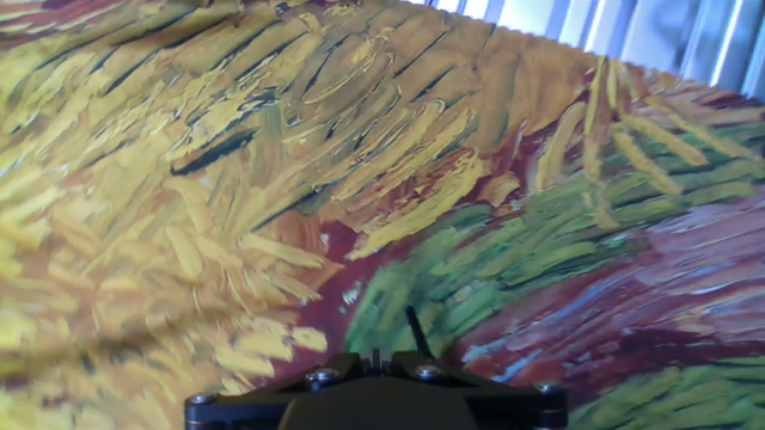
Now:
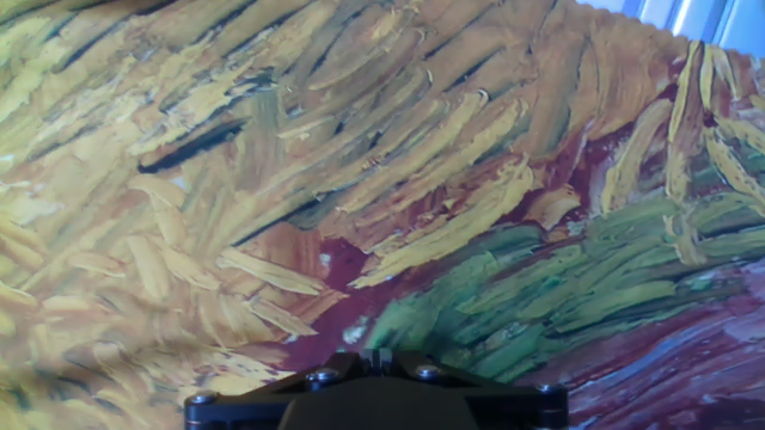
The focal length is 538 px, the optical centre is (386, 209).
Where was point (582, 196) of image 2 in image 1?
[521, 180]
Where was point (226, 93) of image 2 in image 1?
[238, 109]
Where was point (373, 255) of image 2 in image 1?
[362, 232]
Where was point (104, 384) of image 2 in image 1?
[154, 347]
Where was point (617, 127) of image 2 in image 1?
[544, 125]
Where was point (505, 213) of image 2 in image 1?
[463, 195]
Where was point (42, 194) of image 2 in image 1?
[93, 195]
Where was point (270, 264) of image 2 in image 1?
[282, 244]
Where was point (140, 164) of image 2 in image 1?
[172, 168]
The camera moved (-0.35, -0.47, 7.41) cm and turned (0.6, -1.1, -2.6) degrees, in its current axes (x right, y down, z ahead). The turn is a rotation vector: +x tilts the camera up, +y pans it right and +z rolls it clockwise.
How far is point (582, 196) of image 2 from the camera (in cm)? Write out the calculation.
In image 1: (521, 180)
Lens distortion: small
Corrected for the turn = (521, 180) rotated by (-0.6, 1.1, 2.6) degrees = (533, 192)
Parallax in x = 533 - 582 = -49 px
Pixels from centre = 533 - 386 = 147 px
Depth = (focal length × move right - pixels from centre × move ahead) / parallax = (538 × (-0.35) - 147 × 7.41) / (-49) = (-188.3 - 1089.27) / (-49) = -1277.57 / (-49) = 26.1 cm
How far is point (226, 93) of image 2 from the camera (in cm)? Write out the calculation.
In image 1: (238, 109)
Lens distortion: small
Corrected for the turn = (238, 109) rotated by (-0.6, 1.1, 2.6) degrees = (254, 109)
Parallax in x = 254 - 226 = 28 px
Pixels from centre = 254 - 386 = -132 px
Depth = (focal length × move right - pixels from centre × move ahead) / parallax = (538 × (-0.35) - (-132) × 7.41) / 28 = (-188.3 - (-978.12)) / 28 = 789.82 / 28 = 28.2 cm
